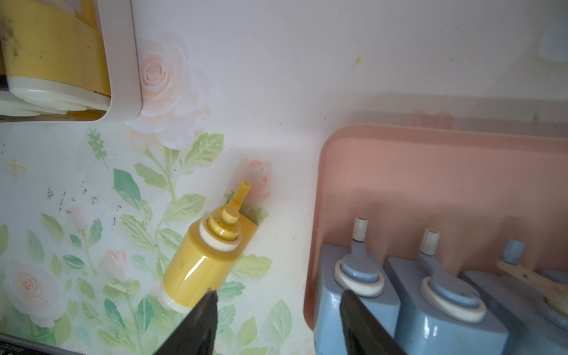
Input: Which is closer: the spot at pixel (313, 231), the loose yellow sharpener @ (200, 266)? Answer in a sentence.
Output: It's the loose yellow sharpener @ (200, 266).
Input: Does the spot at pixel (233, 316) appear closer to the camera than the spot at pixel (344, 81) in this picture? Reply YES or NO.
Output: NO
Input: what is distance of the spot at pixel (43, 15) to the camera
Tell me briefly.
Output: Around 0.149 m.
Input: Length of the straight line joining the spot at pixel (409, 193) and the loose yellow sharpener @ (200, 266)? Tell me briefly.
Output: Around 0.194 m, point to point.
Input: What depth would a depth sensor at the camera report for the spot at pixel (409, 193)? Tell me briefly.
Output: Maybe 0.190 m.
Input: Can you tell how far the spot at pixel (125, 19) is from the camera? Answer in a sentence.
Output: It's about 0.196 m away.
Input: So how far is the spot at pixel (344, 81) from the spot at pixel (125, 19)? Tell me briefly.
Output: About 0.222 m apart.
Input: I need to know: is the spot at pixel (135, 103) over 0.1 m from the camera? Reply YES or NO.
Output: YES
